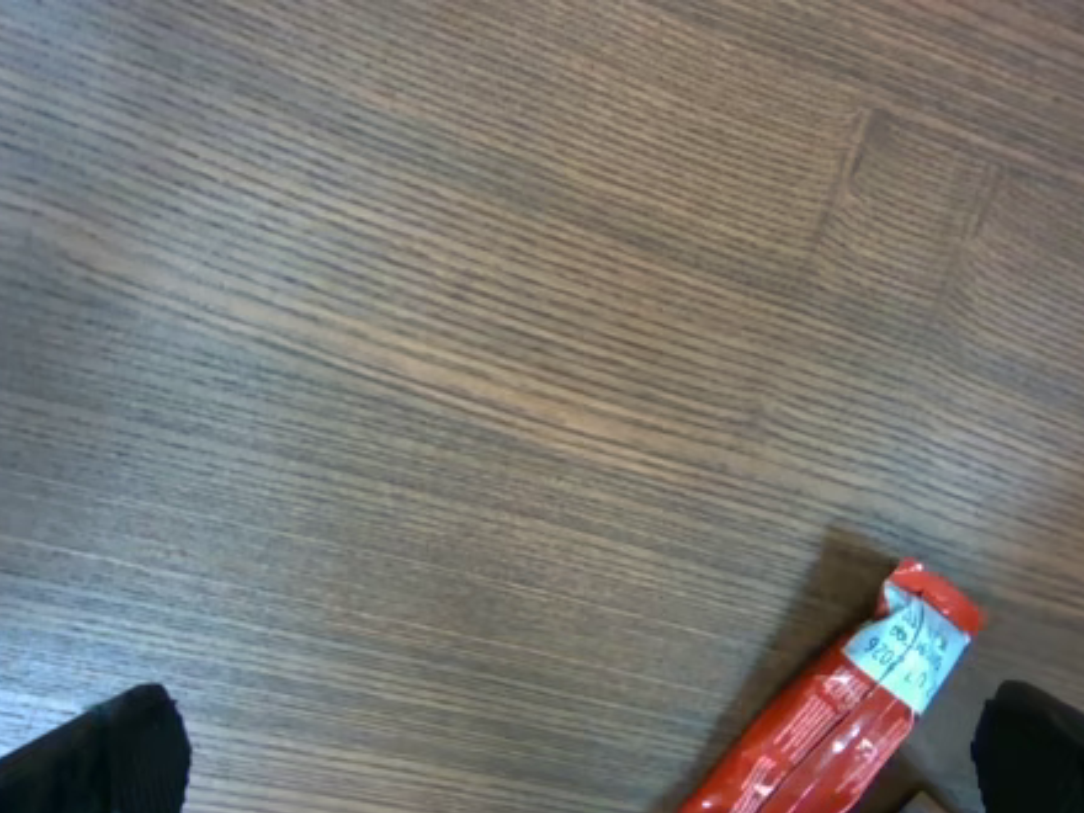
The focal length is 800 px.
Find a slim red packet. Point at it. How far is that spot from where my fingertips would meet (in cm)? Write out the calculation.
Where the fingertips would meet: at (579, 728), depth ≈ 9.5 cm
Slim red packet: at (784, 787), depth ≈ 19.8 cm
Ahead = object depth − fingertip depth = 19.8 − 9.5 = 10.3 cm
Right of the fingertips ≈ 5.0 cm
Down from the fingertips ≈ 5.1 cm
Distance = √(ahead² + right² + down²) = √(10.3² + 5.0² + 5.1²) = 12.5 cm
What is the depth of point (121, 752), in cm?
8.3
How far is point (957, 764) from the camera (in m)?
0.219
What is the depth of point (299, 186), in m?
0.174
